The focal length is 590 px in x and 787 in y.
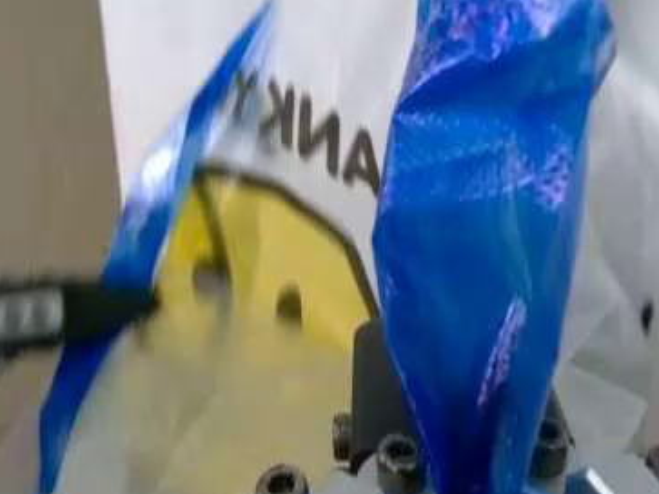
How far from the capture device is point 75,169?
6.981 feet

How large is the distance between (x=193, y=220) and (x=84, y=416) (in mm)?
74

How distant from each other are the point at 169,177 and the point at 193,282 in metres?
0.04

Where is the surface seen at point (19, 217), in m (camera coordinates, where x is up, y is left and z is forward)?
(0.073, 1.038, 2.041)

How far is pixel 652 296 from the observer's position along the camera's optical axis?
255 millimetres

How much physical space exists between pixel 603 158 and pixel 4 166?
6.973 feet

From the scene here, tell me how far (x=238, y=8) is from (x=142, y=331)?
15.35 inches

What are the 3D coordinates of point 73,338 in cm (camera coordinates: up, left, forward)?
(-2.8, 10.2, 24.1)

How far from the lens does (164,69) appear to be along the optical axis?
748 mm

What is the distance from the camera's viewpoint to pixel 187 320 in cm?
24.7

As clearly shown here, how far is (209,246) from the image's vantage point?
25.1 centimetres

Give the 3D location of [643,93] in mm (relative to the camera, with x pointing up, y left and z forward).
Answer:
(53, -144, 262)

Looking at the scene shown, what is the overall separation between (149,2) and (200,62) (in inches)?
5.98

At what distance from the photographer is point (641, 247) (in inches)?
10.16

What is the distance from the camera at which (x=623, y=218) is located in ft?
0.87

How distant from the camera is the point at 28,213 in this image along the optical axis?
2.05m

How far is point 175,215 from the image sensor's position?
0.25 metres
